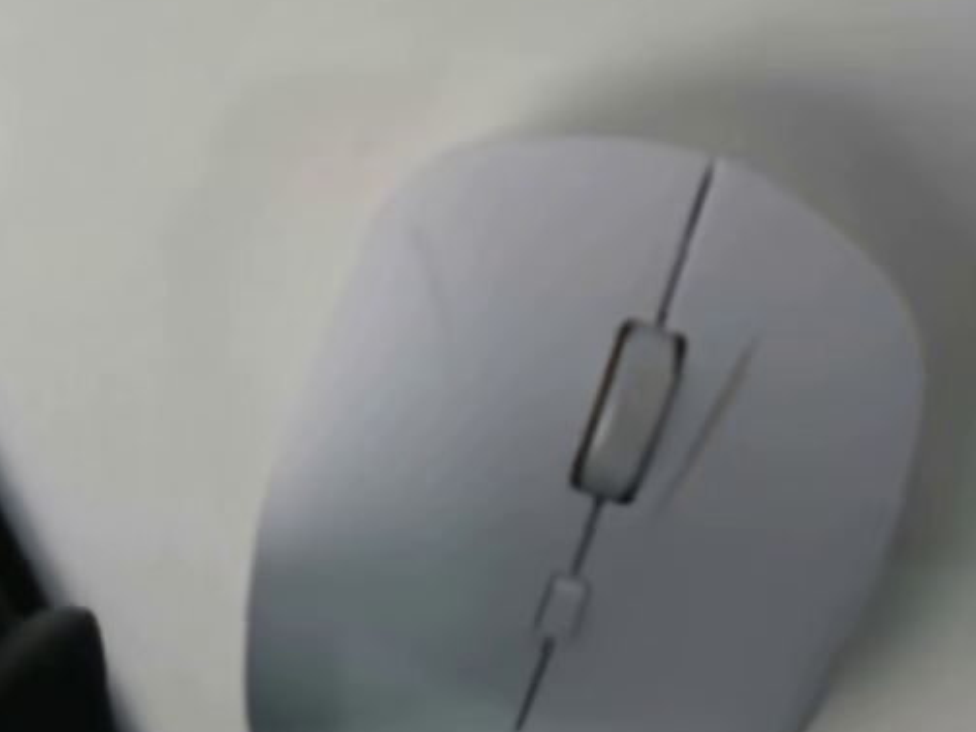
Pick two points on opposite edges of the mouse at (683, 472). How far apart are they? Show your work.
Actual size ≈ 6.2 cm
Opposite edges: (274, 472), (907, 472)
Apparent size = 907 − 274 = 633 px
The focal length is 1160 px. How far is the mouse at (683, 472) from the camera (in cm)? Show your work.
Depth = focal length × actual size / apparent size = 1160 × 6.2 / 633 = 11.4 cm
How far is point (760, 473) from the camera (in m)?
0.110
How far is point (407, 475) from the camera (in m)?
0.112
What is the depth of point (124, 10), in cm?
11.8
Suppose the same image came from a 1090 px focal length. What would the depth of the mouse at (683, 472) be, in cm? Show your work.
Depth = focal length × actual size / apparent size = 1090 × 6.2 / 633 = 10.7 cm
